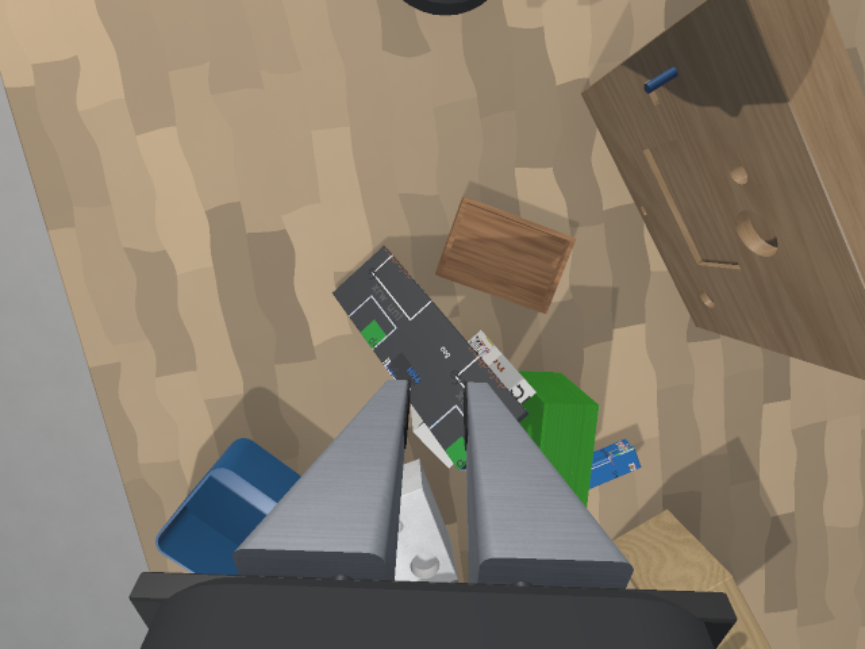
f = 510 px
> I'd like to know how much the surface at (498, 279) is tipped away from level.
0 deg
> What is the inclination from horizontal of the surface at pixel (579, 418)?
0 deg
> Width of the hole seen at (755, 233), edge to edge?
26 mm
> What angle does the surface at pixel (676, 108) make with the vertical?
0 deg
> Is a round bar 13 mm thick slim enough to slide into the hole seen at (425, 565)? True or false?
true
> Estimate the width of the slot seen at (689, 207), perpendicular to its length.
40 mm
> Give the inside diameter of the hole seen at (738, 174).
11 mm
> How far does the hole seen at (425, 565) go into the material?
9 mm
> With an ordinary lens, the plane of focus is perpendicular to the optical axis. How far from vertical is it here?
79 deg
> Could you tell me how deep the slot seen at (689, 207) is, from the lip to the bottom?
4 mm
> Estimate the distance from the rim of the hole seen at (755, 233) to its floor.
8 mm
